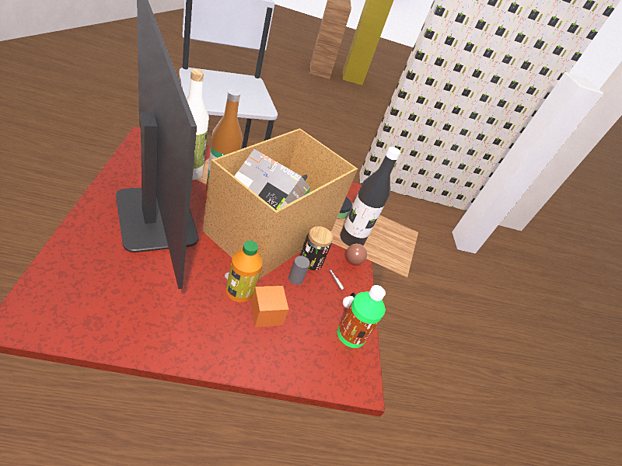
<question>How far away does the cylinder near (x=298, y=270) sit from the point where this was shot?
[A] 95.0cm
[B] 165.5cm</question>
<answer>A</answer>
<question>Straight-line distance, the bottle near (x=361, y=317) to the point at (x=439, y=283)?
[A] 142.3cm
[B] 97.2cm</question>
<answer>A</answer>
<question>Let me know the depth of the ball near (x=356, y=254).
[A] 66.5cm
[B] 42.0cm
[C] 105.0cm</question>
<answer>C</answer>
